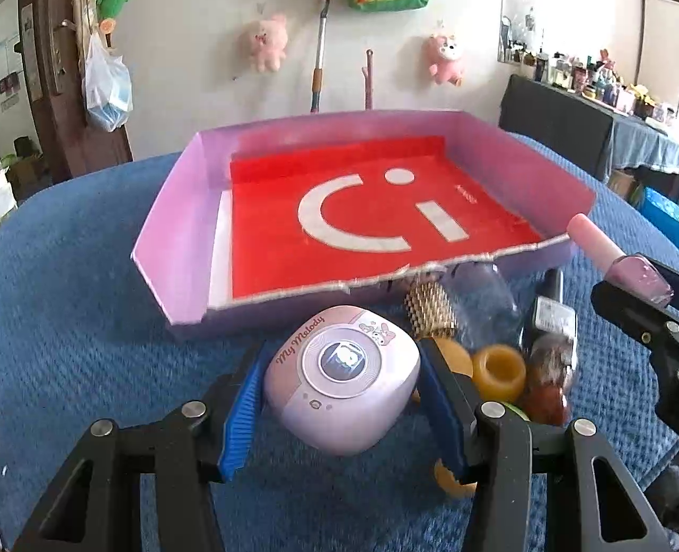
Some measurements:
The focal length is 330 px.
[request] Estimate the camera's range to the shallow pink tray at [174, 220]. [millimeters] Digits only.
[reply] 211
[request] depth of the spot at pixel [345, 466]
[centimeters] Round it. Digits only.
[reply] 13
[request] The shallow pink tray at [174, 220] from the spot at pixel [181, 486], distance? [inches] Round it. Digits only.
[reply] 8
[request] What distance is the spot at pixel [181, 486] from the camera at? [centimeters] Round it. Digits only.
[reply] 5
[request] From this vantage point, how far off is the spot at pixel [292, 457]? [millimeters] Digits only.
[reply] 137
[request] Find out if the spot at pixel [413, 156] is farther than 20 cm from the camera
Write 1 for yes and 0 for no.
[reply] 1
